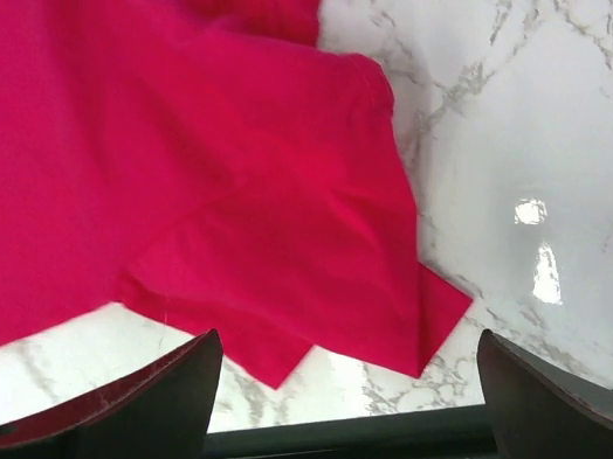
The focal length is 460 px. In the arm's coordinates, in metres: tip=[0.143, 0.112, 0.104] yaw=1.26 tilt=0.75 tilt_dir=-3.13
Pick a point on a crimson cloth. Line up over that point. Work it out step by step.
Crimson cloth: pixel (193, 168)
Where the gripper would land: (398, 295)
Error right in the picture ≈ -0.118 m
Error up in the picture ≈ 0.066 m
Picture right, in the arm's axes = (cos(yaw), sin(yaw)) = (cos(1.26), sin(1.26)) = (0.306, 0.952)
Picture up, in the arm's axes = (-sin(yaw), cos(yaw)) = (-0.952, 0.306)
Move = error right × picture right + error up × picture up = -0.118 × (0.306, 0.952) + 0.066 × (-0.952, 0.306) = (-0.099, -0.092) m
Target = tip + move = (0.143, 0.112) + (-0.099, -0.092) = (0.044, 0.020) m
Distance to move = √((-0.099)² + (-0.092)²) = 0.135 m
Lined up before moving (within 0.02 m)? 0.135 ≥ 0.02, so no
